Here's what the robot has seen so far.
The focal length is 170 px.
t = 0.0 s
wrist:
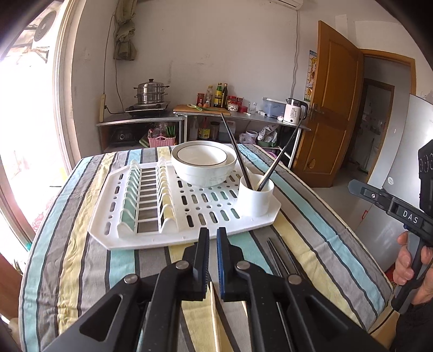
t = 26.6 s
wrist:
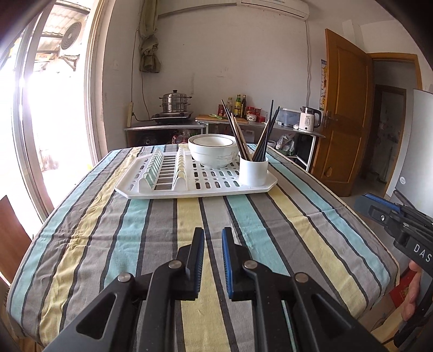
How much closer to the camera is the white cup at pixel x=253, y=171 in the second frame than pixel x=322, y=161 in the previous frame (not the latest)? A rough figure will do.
127 centimeters.
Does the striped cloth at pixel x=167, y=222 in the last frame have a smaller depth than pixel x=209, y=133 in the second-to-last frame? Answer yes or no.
Yes.
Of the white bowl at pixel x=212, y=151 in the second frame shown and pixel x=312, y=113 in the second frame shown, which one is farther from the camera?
Pixel x=312, y=113 in the second frame shown.
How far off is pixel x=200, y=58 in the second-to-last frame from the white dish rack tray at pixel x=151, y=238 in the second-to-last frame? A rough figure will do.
Around 166 centimeters.
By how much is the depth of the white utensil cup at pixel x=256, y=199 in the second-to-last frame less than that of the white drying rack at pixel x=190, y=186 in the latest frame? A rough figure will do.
8 centimeters.
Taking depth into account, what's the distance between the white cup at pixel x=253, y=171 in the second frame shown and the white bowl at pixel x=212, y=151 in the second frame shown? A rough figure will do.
Around 12 centimeters.
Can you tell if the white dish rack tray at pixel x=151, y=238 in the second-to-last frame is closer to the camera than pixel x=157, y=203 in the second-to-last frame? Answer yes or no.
Yes.
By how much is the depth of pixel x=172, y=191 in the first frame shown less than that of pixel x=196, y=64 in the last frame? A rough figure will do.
101 centimeters.
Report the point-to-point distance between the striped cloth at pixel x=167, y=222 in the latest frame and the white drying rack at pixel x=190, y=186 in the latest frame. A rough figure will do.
Around 12 centimeters.
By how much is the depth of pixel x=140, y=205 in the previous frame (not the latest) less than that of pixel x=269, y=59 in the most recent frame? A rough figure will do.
99 centimeters.
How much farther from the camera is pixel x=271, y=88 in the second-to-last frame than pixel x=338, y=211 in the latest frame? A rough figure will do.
113 centimeters.
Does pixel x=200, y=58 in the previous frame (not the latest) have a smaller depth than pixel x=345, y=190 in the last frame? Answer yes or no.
Yes.
